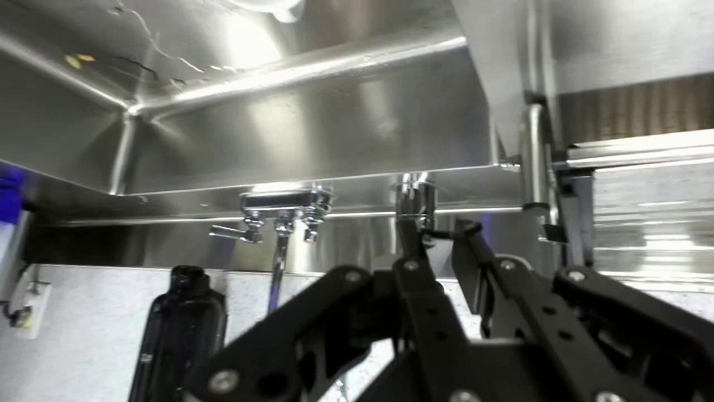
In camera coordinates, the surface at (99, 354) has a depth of 89.0 cm.
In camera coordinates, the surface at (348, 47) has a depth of 51.7 cm.
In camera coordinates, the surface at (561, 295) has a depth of 11.7 cm.
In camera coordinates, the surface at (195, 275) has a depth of 67.6 cm.
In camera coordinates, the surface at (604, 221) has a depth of 36.3 cm.
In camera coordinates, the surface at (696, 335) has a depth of 9.5 cm.
